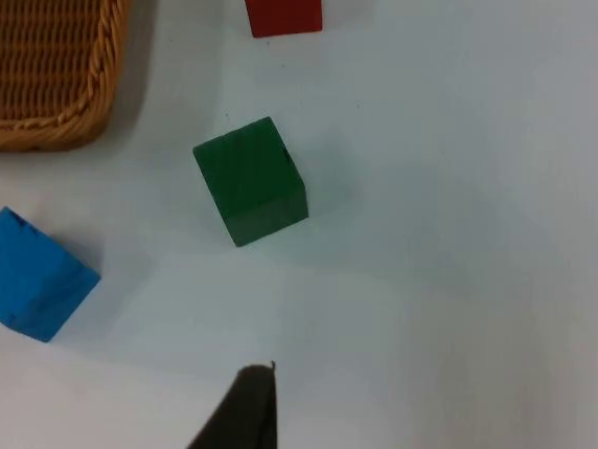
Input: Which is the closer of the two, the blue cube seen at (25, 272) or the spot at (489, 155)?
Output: blue cube seen at (25, 272)
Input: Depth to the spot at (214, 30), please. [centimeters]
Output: 45.0
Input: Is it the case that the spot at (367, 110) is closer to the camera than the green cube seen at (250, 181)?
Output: no
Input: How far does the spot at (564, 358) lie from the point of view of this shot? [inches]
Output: 13.9
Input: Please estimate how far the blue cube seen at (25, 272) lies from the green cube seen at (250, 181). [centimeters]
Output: 12.8
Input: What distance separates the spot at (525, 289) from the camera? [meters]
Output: 0.370
